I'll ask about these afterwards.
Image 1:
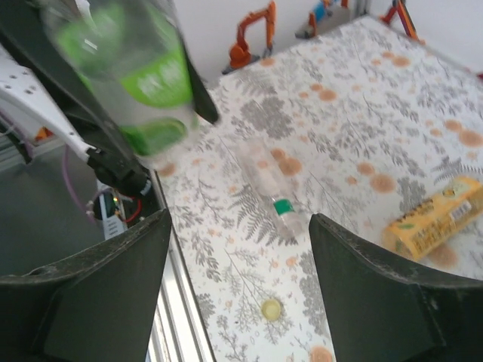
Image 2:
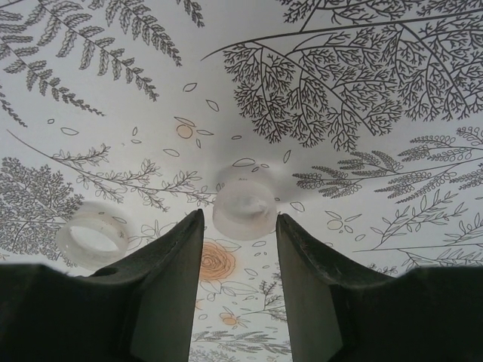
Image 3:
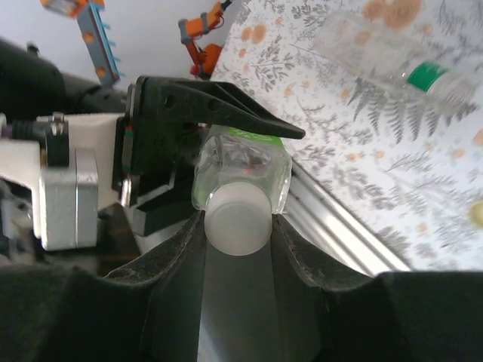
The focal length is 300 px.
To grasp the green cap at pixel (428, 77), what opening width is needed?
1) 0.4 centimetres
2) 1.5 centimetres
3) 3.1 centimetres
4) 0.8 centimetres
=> 3
